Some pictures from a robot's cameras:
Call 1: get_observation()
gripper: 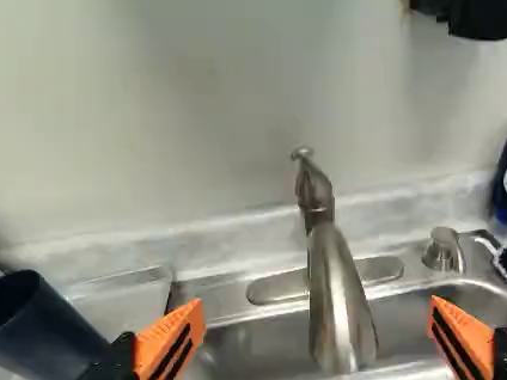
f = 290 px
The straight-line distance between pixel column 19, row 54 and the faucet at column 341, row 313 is 456 mm.
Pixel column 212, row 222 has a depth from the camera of 500 mm.
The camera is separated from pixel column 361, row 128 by 429 mm.
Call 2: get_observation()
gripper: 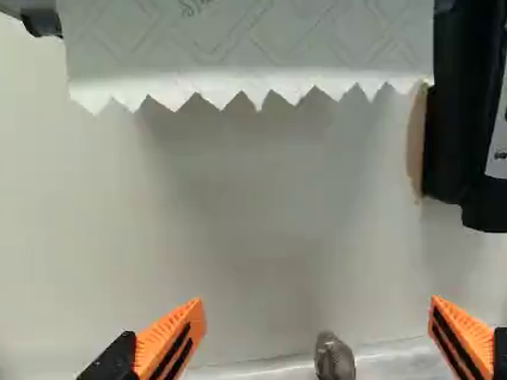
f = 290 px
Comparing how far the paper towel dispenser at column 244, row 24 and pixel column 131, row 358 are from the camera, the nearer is pixel column 131, row 358.
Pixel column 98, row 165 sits 390 mm from the camera.
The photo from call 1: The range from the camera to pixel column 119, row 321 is 479 mm.
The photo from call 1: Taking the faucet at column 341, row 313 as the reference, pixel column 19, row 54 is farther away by 222 mm.
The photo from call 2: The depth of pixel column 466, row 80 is 269 mm.
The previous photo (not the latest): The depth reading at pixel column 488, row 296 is 357 mm.
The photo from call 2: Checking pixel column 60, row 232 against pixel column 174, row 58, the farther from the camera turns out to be pixel column 60, row 232.
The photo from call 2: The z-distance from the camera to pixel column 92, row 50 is 179 mm.
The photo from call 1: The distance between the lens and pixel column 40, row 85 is 424 mm.
